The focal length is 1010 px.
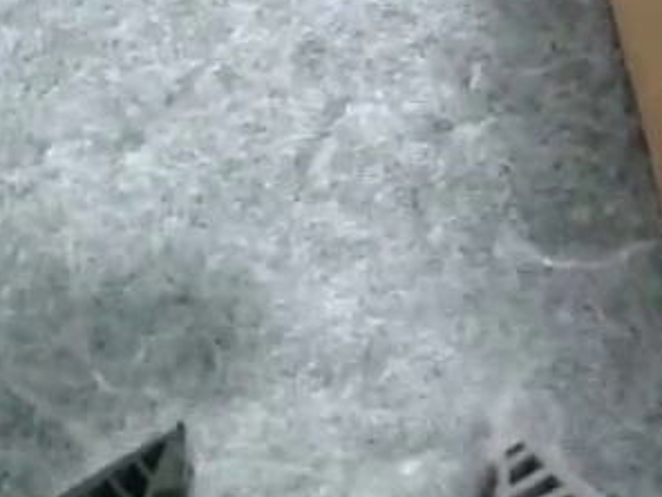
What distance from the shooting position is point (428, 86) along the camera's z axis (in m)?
0.19

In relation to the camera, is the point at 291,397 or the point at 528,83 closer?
the point at 291,397

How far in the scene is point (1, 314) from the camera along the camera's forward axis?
16.4 cm

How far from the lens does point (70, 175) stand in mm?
172

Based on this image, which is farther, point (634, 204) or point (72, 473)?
point (634, 204)

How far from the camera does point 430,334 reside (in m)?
0.17

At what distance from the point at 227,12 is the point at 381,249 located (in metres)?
0.05

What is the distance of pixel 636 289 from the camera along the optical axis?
183 mm

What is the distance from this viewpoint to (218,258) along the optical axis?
0.17 metres

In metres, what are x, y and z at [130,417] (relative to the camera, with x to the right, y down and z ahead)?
(-0.033, 0.028, 0.163)

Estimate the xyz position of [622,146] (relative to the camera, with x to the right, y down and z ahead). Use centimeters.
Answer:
(5.3, -1.8, 19.1)

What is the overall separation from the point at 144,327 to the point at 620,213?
8.7 cm

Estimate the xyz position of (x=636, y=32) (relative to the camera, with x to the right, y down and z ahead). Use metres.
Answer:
(0.054, -0.038, 0.187)

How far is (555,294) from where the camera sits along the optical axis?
0.18 metres

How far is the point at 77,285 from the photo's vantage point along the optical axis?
167 millimetres

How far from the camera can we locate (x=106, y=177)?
173mm

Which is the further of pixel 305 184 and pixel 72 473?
pixel 305 184

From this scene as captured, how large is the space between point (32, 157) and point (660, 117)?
0.11 metres

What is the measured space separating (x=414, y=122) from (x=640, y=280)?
0.160 ft

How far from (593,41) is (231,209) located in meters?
0.08

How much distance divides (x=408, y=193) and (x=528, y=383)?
3.9cm
